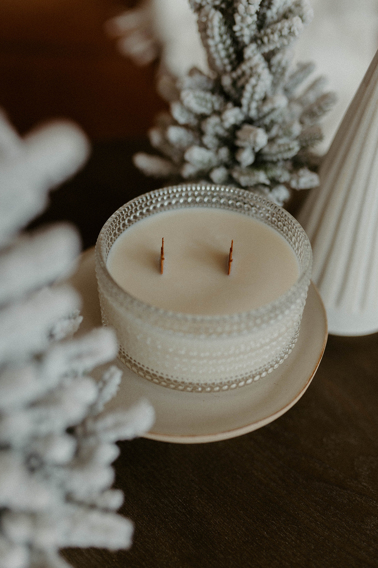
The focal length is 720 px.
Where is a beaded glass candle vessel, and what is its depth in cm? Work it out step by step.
Pixel: (199, 333)
Endpoints: (172, 188), (226, 389)
Apparent span = √((226 - 172)² + (389 - 188)²) = 208 px
True span ≈ 11.0 cm
Distance from the camera = focal length × true span / apparent span = 720 × 11.0 / 208 = 38.1 cm
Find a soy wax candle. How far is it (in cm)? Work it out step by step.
Pixel: (199, 285)
Endpoints: (96, 260), (303, 306)
Apparent span = √((303 - 96)² + (306 - 260)²) = 212 px
True span ≈ 11.8 cm
Distance from the camera = focal length × true span / apparent span = 720 × 11.8 / 212 = 40.1 cm
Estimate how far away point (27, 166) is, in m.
0.28
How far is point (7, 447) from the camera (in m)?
0.29
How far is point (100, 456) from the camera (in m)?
0.29
